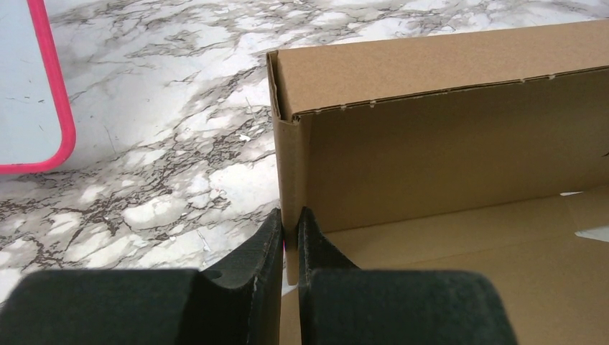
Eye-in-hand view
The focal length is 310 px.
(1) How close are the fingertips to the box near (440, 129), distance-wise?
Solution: 3.0 inches away.
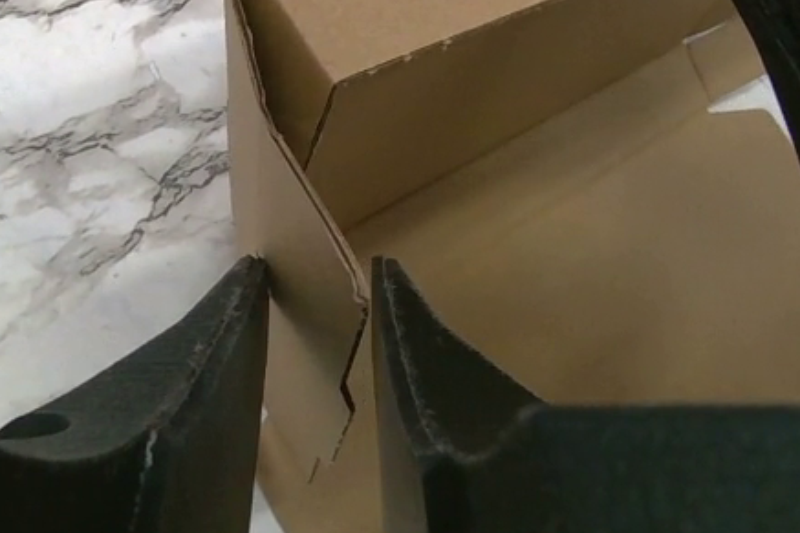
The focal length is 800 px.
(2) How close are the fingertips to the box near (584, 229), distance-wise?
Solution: 6.1 inches away.
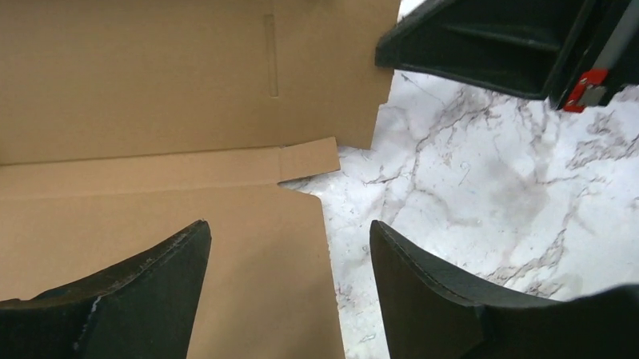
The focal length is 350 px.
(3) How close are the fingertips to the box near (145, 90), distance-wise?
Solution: 4.8 inches away.
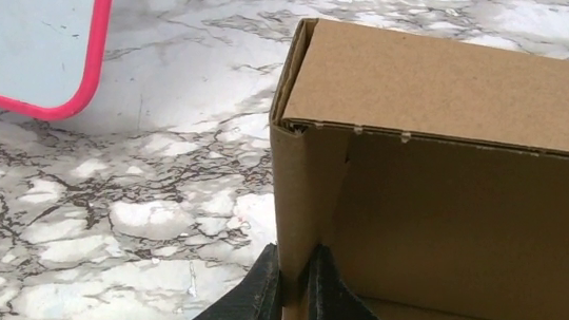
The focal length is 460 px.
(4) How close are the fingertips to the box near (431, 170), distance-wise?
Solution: 2.0 inches away.
